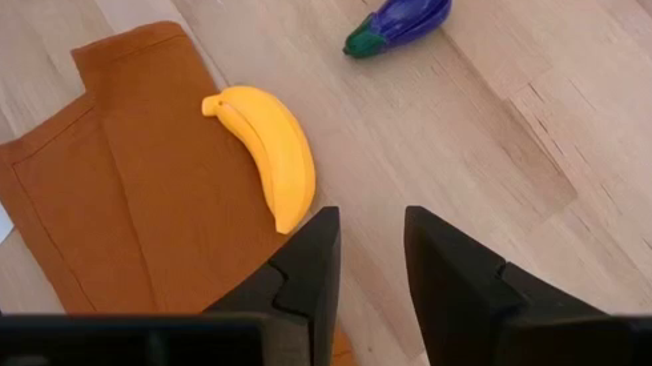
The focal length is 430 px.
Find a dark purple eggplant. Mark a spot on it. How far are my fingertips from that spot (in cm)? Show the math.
Where the fingertips would meet: at (380, 222), depth ≈ 10.9 cm
Dark purple eggplant: at (402, 12), depth ≈ 26.2 cm
Ahead = object depth - fingertip depth = 26.2 - 10.9 = 15.3 cm
Right of the fingertips ≈ 2.9 cm
Down from the fingertips ≈ -10.2 cm
Total distance = √(ahead² + right² + down²) = √(15.3² + 2.9² + (-10.2)²) = 18.6 cm
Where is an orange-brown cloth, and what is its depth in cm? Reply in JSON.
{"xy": [113, 226], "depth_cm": 27.3}
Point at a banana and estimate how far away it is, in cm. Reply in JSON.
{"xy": [272, 153], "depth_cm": 25.1}
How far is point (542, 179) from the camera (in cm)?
26.3
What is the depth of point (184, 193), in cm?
26.8
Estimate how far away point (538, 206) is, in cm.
26.0
